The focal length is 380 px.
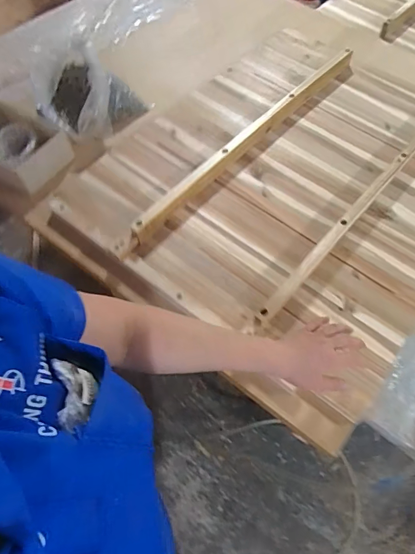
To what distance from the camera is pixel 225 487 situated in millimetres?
1221

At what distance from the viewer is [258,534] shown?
3.778 ft

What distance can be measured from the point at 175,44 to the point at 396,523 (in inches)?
62.83

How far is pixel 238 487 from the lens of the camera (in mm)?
1221

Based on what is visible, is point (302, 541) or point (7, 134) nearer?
point (7, 134)

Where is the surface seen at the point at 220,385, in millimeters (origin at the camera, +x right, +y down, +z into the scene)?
(49, 388, 1352)

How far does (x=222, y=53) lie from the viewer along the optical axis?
1025 millimetres

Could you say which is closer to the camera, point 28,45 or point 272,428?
point 28,45

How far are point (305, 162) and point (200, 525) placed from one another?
111.2 centimetres

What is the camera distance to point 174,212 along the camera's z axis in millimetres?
770

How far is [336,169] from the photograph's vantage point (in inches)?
32.91

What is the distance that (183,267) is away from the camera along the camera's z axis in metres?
0.707

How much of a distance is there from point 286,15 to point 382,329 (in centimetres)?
94.3

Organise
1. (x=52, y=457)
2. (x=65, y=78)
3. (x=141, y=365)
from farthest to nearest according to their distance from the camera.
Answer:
(x=65, y=78) > (x=141, y=365) > (x=52, y=457)

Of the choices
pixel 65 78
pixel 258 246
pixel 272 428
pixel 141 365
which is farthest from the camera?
pixel 272 428

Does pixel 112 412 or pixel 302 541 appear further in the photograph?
pixel 302 541

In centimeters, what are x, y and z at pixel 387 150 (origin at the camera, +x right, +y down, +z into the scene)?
(41.2, -28.8, 85.7)

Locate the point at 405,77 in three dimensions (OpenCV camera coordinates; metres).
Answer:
(0.558, -0.559, 1.061)

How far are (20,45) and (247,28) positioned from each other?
614mm

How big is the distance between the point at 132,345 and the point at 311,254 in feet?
1.243

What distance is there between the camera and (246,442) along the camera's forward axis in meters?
1.283

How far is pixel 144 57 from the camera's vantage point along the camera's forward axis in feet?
3.711

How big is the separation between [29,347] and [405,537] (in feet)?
4.547
